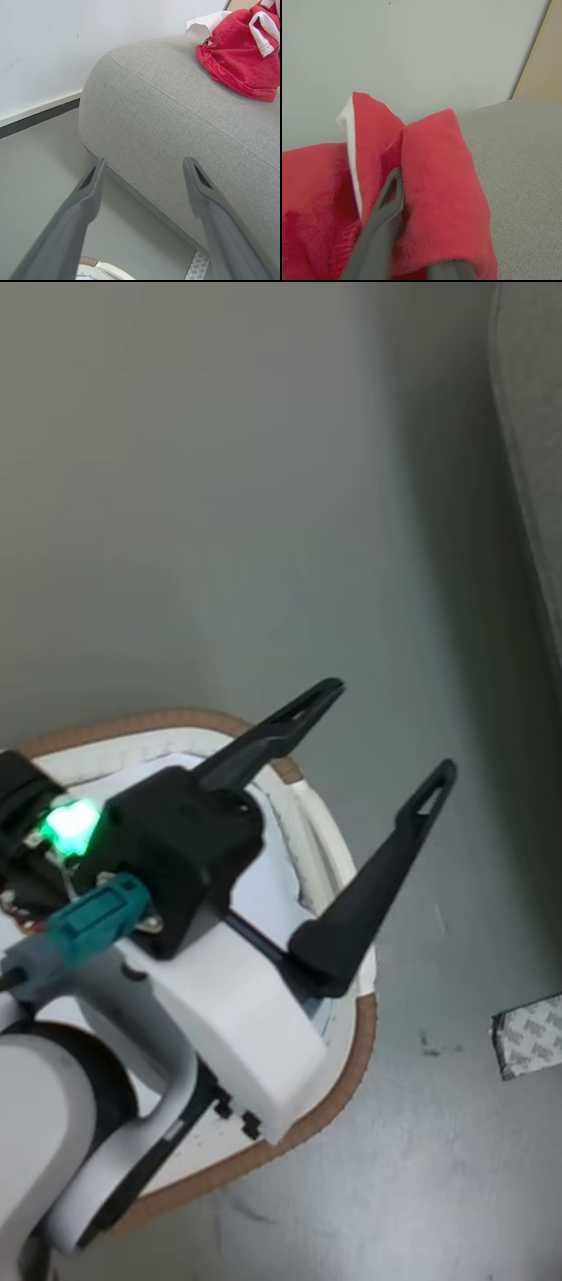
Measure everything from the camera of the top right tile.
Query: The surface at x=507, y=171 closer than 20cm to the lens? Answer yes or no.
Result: No
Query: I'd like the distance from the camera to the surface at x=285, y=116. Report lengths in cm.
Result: 48.4cm
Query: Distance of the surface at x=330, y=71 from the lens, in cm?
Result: 50.8cm
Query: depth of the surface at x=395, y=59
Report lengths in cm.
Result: 60.4cm
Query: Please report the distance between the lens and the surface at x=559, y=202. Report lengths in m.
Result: 0.272m
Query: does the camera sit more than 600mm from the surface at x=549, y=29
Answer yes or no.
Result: Yes
